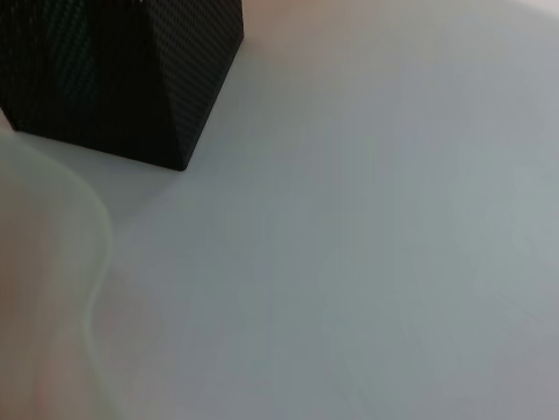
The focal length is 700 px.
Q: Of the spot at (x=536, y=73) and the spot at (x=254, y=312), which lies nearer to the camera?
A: spot at (x=254, y=312)
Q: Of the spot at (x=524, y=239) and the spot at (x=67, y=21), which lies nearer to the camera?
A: spot at (x=67, y=21)
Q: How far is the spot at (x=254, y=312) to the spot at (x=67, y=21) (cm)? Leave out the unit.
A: 10.5
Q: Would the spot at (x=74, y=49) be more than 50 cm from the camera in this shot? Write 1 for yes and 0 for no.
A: 0
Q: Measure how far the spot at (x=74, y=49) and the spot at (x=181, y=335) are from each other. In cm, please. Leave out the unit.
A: 9.4
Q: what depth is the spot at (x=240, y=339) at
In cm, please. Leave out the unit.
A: 22.2
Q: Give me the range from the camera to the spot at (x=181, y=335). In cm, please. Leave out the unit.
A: 22.3
